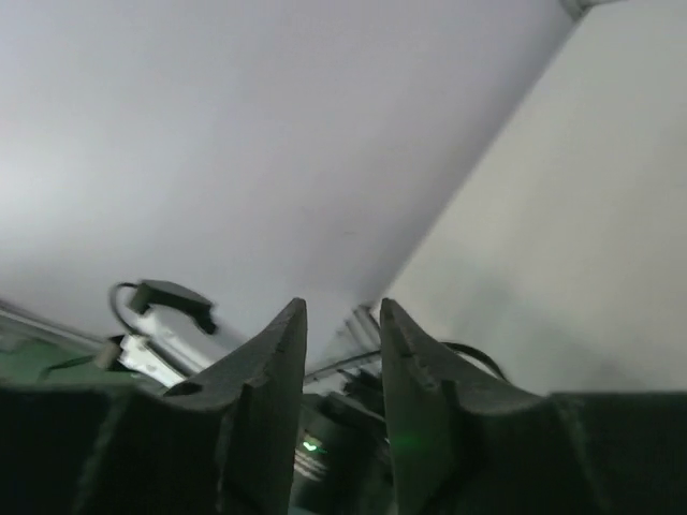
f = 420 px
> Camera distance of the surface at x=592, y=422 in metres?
0.032
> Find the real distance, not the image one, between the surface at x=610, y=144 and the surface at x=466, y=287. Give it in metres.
0.287
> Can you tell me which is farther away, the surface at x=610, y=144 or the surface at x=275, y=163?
surface at x=275, y=163
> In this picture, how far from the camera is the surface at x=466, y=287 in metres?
0.677
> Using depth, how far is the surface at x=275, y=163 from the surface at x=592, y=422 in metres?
0.753
